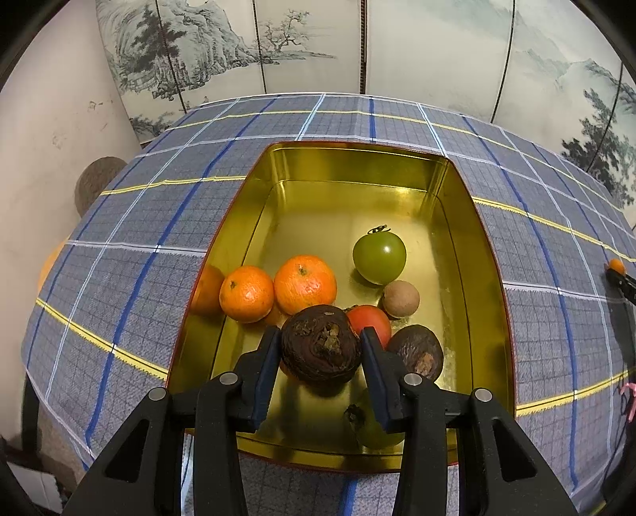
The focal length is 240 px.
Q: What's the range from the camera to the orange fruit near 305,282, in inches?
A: approximately 5.6 inches
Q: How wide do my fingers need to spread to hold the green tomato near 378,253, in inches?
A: approximately 1.4 inches
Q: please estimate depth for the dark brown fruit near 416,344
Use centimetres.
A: approximately 12.1 centimetres
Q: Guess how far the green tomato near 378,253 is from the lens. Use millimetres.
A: approximately 152 millimetres
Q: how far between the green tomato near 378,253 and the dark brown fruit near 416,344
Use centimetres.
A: approximately 6.2 centimetres
